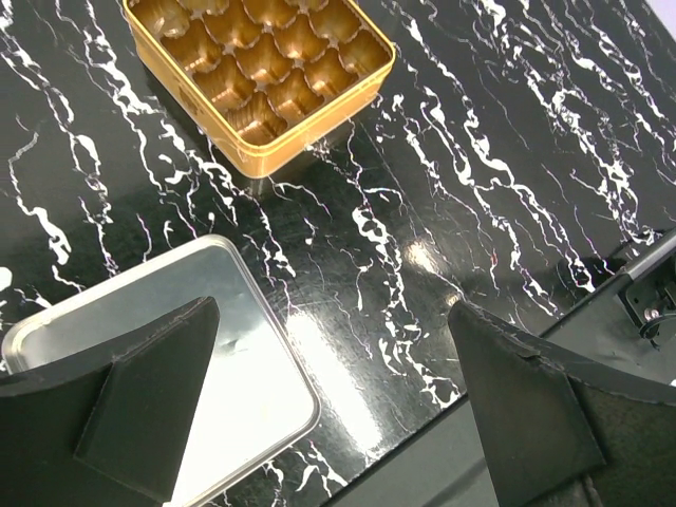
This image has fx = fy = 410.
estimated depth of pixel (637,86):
54.4 centimeters
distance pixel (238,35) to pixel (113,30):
12.1 centimeters
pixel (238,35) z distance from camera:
38.4 centimeters
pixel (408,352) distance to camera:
38.1 centimeters
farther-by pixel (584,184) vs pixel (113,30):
9.2 centimeters
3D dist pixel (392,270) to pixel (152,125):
26.0 centimeters
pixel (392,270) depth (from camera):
39.6 centimeters
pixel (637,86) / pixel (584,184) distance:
19.0 centimeters
